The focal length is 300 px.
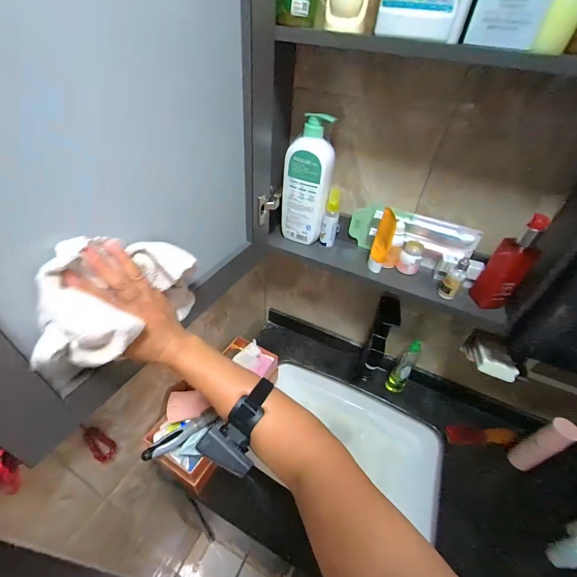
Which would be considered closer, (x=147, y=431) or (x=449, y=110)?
(x=449, y=110)

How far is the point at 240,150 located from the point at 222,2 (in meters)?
0.173

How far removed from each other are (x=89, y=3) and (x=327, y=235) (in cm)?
47.4

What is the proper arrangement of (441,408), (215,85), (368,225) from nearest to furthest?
(215,85), (368,225), (441,408)

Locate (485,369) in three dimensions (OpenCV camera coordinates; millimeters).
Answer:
(394, 163, 594)

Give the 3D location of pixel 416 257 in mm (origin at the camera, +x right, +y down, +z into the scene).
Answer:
(256, -62, 592)

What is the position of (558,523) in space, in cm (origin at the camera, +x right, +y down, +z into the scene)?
(50.6, 44.1, 55.6)

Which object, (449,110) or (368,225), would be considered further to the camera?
(368,225)

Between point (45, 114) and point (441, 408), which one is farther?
point (441, 408)

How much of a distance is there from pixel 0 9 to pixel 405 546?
630 mm

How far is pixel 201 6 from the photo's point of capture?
36.4cm

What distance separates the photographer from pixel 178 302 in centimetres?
43.5

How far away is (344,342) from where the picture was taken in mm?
893

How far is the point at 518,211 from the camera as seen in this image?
0.491 m

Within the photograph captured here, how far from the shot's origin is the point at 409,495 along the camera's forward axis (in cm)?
75.3

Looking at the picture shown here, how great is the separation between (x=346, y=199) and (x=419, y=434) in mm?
626

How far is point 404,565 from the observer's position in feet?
0.813

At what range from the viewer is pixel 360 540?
0.276m

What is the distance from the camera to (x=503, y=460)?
623mm

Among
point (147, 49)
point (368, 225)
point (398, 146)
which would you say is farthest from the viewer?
point (368, 225)

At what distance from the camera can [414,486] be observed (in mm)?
757

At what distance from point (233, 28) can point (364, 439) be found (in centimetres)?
91.1

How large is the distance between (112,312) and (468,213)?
633mm
